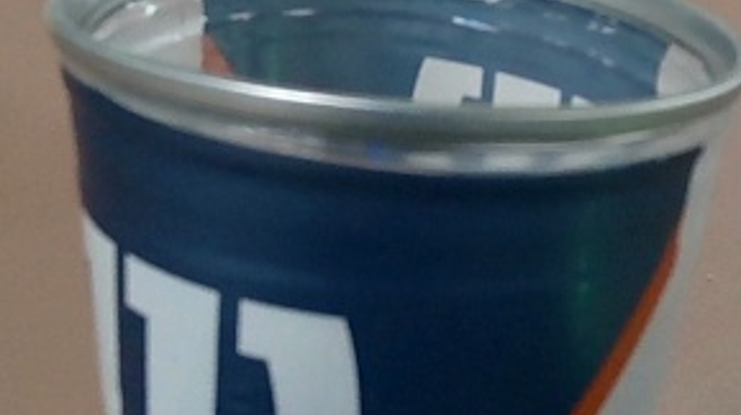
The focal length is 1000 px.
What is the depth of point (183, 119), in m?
0.083
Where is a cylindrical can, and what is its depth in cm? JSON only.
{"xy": [396, 172], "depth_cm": 8.3}
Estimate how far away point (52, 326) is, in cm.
31.3
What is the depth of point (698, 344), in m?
0.363
